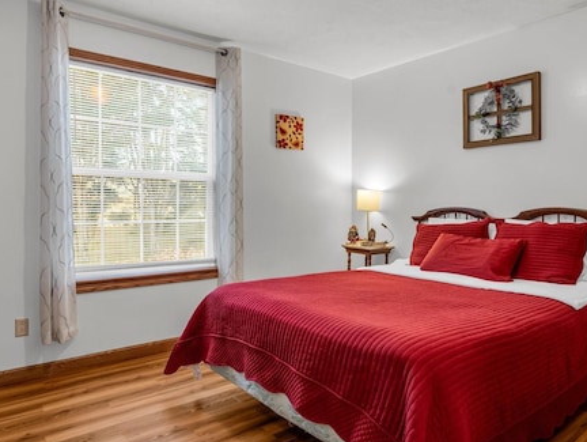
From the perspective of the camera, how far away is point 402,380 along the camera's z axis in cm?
145

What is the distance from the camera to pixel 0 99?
2841 mm

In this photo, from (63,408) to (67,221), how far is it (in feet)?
3.77

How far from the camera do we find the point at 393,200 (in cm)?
427

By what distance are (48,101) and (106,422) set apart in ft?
6.45

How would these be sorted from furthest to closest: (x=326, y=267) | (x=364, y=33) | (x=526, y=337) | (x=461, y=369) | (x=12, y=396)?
(x=326, y=267)
(x=364, y=33)
(x=12, y=396)
(x=526, y=337)
(x=461, y=369)

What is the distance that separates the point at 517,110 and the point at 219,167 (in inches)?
93.2

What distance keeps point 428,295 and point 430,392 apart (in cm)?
106

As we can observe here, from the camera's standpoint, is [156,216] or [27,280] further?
[156,216]

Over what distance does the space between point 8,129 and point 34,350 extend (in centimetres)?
140

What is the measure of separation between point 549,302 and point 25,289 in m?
3.08

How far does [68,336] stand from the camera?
2981 mm

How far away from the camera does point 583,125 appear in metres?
2.90

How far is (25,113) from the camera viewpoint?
2916 mm

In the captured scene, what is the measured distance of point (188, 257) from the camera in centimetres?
372

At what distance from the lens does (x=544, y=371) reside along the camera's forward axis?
1.81 metres

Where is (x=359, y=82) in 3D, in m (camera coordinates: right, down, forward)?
(0.70, -1.45, 4.61)

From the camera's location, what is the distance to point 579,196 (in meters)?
2.92

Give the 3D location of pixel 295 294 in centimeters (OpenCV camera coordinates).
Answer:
(2, 39, 237)

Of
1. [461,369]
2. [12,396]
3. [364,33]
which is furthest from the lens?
[364,33]

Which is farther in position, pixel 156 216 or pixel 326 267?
pixel 326 267

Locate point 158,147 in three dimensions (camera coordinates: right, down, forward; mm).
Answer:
(-1041, -571, 3513)

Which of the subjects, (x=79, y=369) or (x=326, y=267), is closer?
(x=79, y=369)
